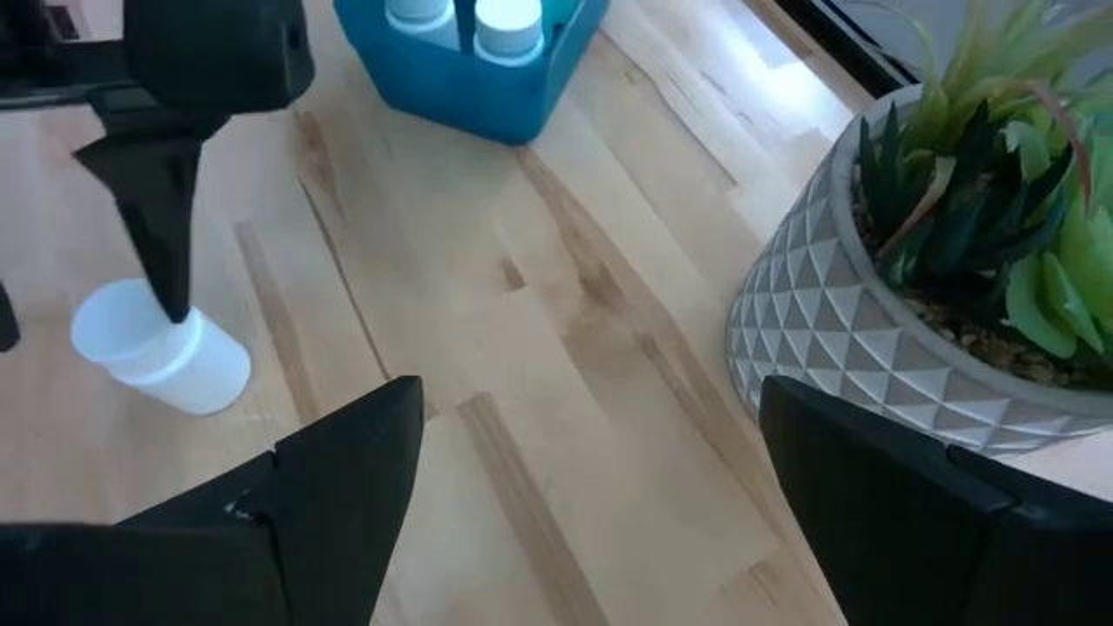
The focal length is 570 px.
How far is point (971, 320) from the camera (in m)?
0.168
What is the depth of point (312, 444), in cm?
7.4
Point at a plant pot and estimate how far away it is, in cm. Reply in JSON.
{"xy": [825, 329], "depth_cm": 19.8}
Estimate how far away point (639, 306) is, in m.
0.305
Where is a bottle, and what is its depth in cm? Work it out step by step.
Position in the image: (519, 37)
Edge pixels: (475, 33), (543, 33)
Size in the image = 543 − 475 = 68 px
Physical size ≈ 3.6 cm
Depth = focal length × physical size / size in the image = 570 × 3.6 / 68 = 30.2 cm
